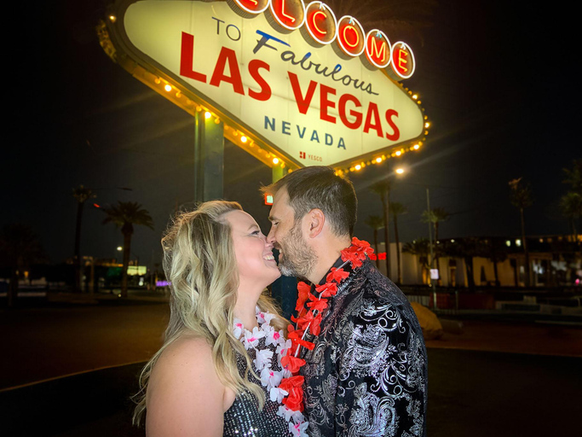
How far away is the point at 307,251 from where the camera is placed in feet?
8.04

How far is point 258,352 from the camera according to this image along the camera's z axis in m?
2.66

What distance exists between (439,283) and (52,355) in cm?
6596

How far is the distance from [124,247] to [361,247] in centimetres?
5042

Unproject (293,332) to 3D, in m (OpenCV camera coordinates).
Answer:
(0.02, 0.71, 2.63)

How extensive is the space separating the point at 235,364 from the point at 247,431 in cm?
36

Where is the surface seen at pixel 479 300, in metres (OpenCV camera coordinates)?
(12.00, 5.19, 27.13)

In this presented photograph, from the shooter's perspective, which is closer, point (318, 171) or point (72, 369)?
point (318, 171)

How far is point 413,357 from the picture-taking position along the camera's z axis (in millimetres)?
1793

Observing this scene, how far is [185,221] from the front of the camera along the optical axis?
283 centimetres

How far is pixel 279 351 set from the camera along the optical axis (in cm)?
274

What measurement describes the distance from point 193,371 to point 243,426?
0.51m

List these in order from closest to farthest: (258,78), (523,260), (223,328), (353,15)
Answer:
(223,328) < (258,78) < (353,15) < (523,260)

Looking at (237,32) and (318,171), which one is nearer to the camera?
(318,171)

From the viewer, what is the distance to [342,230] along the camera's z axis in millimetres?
2427

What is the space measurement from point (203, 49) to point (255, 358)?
14.5ft

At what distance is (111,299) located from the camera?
41.0 m

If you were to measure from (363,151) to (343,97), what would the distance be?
99 centimetres

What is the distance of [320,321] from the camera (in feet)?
7.50

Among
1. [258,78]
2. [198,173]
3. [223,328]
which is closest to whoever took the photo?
[223,328]

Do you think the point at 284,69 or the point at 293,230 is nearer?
the point at 293,230

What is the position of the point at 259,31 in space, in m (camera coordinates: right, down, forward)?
(-0.47, -2.80, 6.33)

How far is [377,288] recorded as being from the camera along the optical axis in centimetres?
202
